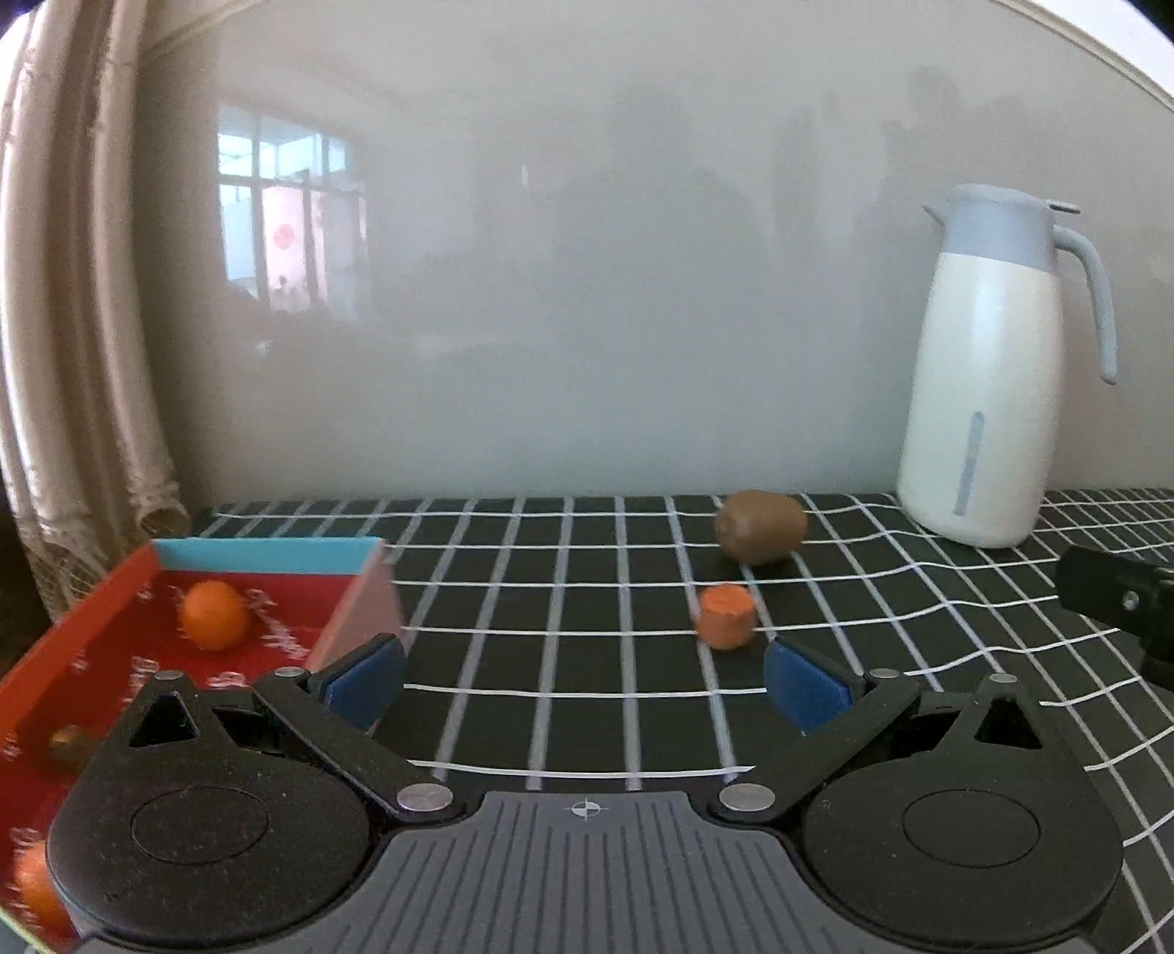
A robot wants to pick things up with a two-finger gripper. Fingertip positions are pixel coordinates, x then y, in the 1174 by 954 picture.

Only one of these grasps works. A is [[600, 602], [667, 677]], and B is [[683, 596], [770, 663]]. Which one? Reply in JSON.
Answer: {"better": "B", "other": "misses"}

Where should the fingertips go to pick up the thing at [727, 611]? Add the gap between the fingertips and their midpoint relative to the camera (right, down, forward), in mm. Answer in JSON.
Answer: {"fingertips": [[678, 621], [774, 632]], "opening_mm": 51, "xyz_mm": [71, 61, 274]}

